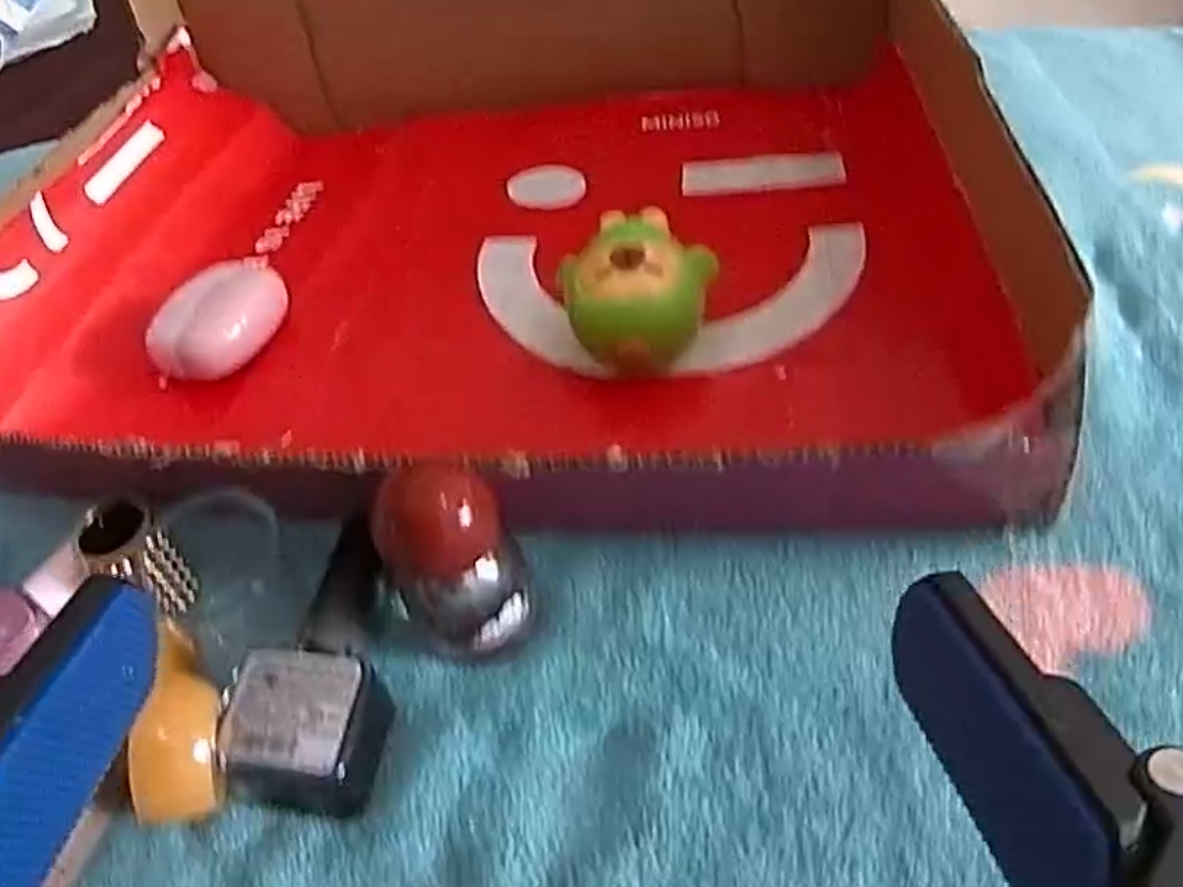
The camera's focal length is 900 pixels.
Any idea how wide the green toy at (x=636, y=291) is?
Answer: 4 cm
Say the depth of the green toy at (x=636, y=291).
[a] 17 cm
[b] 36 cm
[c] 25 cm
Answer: c
